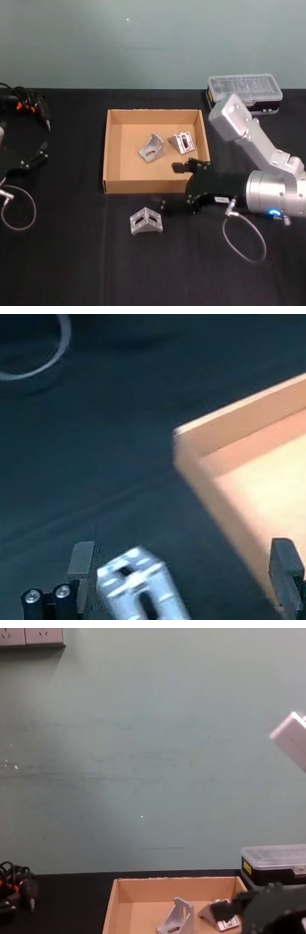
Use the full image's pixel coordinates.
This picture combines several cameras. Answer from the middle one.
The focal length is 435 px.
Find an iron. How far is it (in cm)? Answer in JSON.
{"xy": [138, 598], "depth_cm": 23.9}
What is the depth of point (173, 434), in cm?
34.9
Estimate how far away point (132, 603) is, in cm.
23.7
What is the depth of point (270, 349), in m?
0.424
